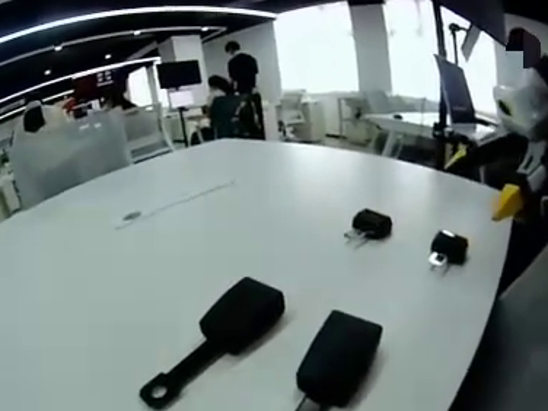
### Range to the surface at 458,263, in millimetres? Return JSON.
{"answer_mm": 359}

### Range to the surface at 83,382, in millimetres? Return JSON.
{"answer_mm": 203}

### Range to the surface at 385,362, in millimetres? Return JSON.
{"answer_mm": 227}

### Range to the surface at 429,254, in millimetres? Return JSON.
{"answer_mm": 380}

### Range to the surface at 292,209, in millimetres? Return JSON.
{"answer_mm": 527}

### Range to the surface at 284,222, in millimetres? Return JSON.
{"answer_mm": 480}

